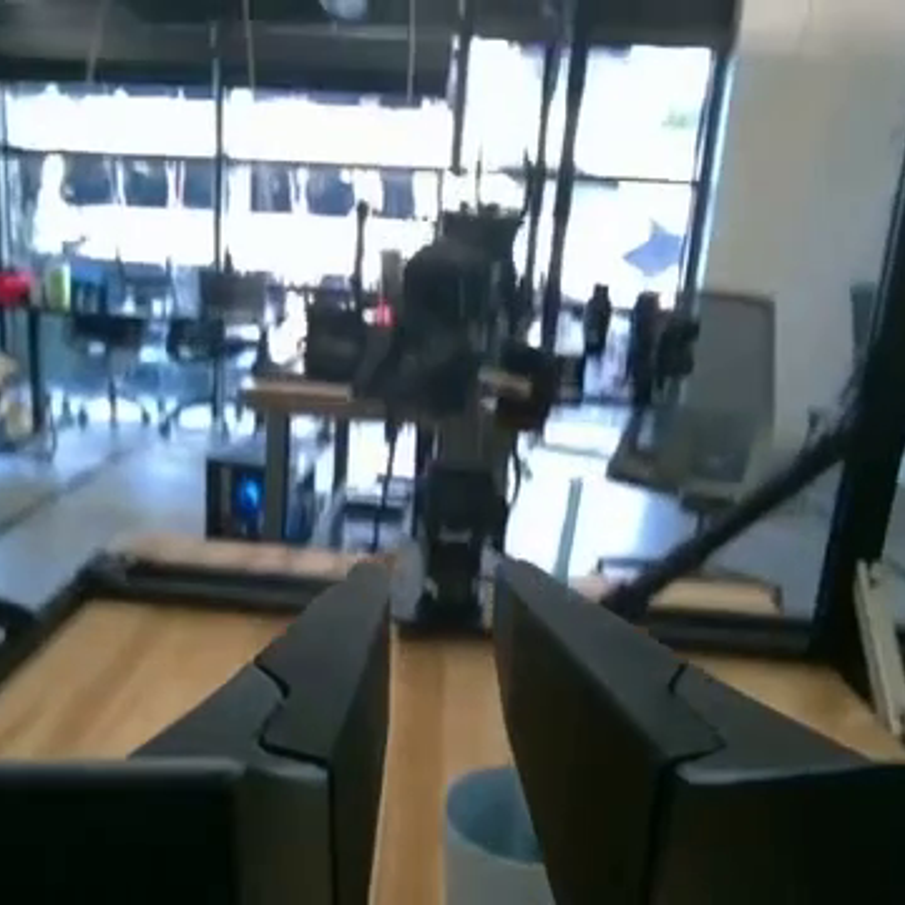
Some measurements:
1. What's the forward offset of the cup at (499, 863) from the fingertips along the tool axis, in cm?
18 cm.
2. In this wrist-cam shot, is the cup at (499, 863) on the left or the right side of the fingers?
Right.
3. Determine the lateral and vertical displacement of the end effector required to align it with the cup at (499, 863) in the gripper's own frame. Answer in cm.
5 cm right and 23 cm down.
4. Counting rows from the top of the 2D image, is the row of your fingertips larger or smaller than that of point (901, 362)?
Larger.
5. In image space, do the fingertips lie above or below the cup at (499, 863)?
Above.
